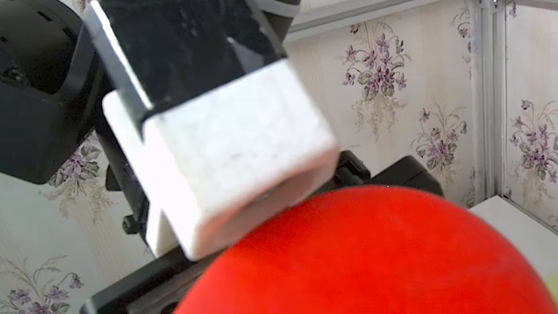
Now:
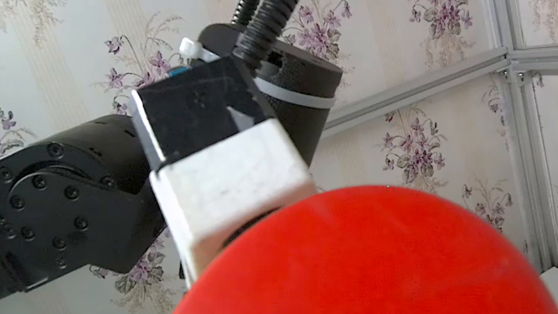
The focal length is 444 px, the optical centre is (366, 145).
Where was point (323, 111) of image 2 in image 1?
[288, 20]
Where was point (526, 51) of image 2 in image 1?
out of view
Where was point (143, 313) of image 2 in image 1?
[76, 208]
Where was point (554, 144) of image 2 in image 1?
[516, 78]
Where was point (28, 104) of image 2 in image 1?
out of view
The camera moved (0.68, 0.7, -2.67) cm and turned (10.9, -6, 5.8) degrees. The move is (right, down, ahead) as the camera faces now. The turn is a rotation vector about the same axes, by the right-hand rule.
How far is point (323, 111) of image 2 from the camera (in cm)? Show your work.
In image 1: (288, 20)
Lens distortion: small, but non-square pixels can throw off triangulation
Estimated depth: about 21.5 cm
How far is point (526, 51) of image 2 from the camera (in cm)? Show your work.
In image 1: out of view, so can't triangulate
Estimated depth: about 74.1 cm
